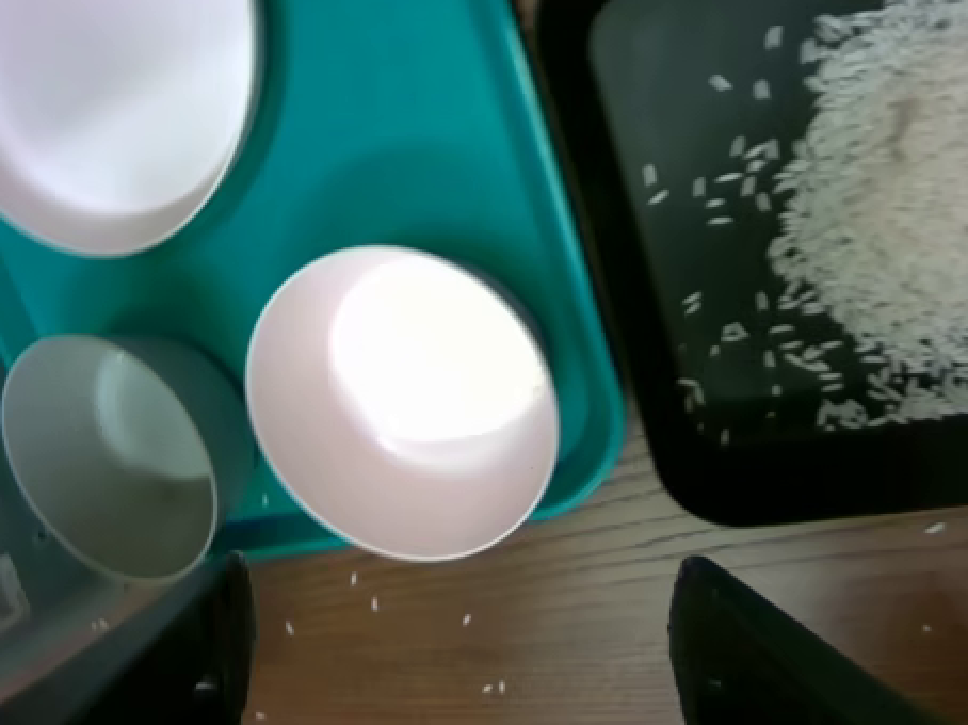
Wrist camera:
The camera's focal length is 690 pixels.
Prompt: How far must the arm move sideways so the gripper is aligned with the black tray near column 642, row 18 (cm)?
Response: Right by 5.9 cm

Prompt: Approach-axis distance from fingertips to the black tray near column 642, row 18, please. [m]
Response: 0.175 m

